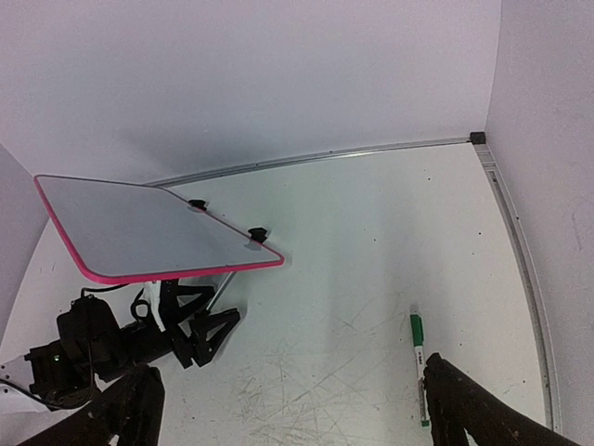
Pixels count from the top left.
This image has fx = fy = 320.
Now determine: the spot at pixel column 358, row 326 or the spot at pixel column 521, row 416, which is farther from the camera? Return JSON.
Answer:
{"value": "spot at pixel column 358, row 326"}
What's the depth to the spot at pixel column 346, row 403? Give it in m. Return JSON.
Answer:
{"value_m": 0.342}
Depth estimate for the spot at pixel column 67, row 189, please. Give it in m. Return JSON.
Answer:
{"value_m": 0.391}
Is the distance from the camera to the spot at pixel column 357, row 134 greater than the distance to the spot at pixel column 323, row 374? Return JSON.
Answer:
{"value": true}
